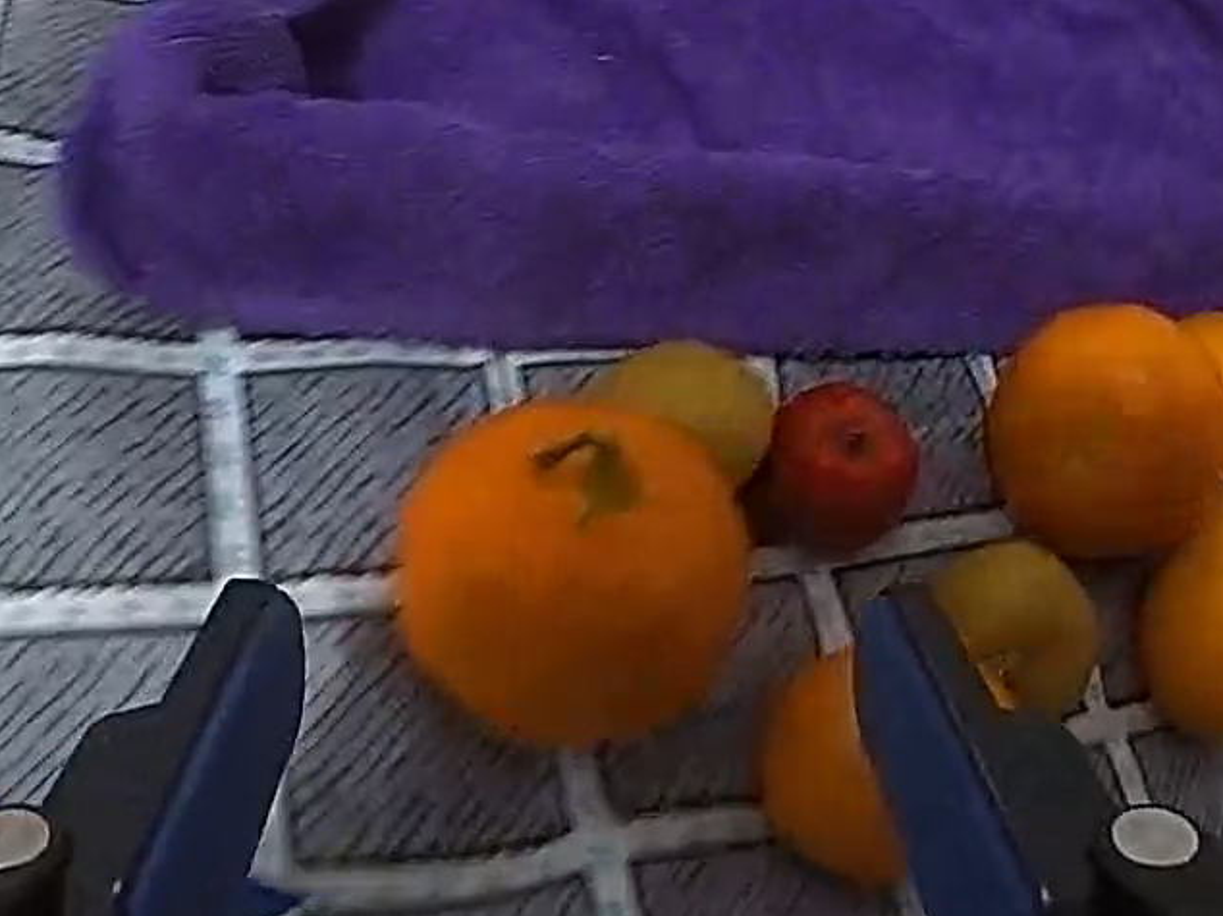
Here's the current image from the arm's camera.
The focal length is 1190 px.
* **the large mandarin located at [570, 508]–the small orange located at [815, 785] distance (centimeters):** 4.6
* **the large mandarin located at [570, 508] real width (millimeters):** 42
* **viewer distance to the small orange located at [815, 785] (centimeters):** 13.1
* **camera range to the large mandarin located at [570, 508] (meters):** 0.129
